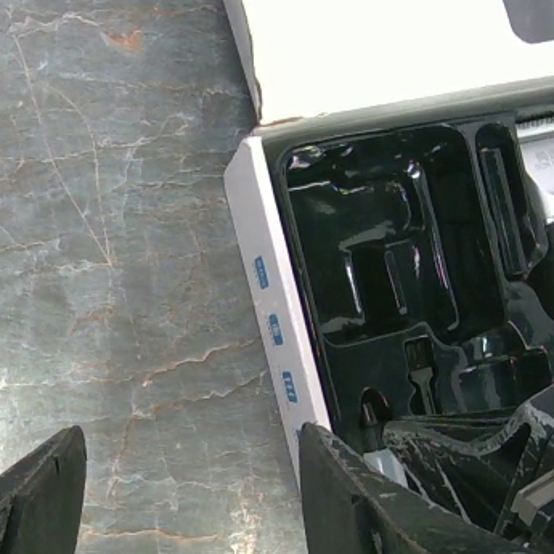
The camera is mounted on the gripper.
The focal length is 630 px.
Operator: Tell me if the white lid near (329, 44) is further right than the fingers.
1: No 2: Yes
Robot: 2
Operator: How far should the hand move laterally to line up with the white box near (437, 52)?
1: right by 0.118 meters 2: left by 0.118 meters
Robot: 1
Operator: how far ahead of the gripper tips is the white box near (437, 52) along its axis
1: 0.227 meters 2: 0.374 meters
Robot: 1
